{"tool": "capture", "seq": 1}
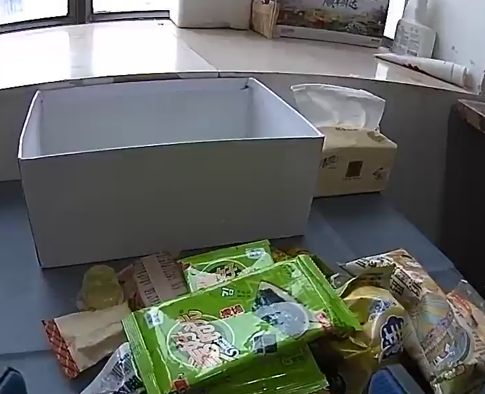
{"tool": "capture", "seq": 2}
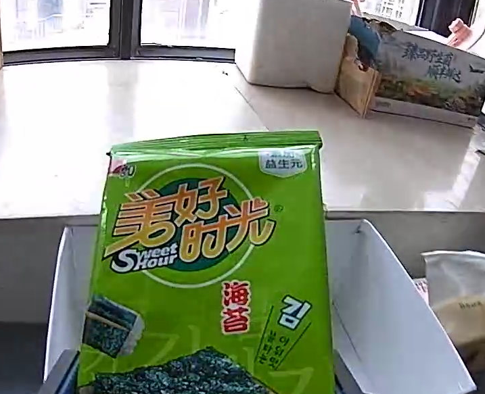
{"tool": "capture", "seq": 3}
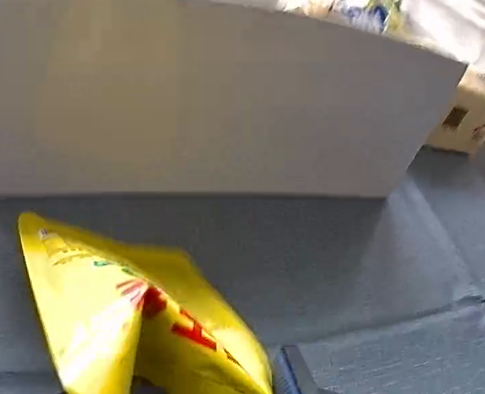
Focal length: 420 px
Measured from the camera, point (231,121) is 9 inches away.
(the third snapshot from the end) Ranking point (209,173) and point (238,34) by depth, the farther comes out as point (238,34).
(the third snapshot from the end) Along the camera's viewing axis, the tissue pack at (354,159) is 21 inches out.
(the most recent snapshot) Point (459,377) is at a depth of 8 inches.
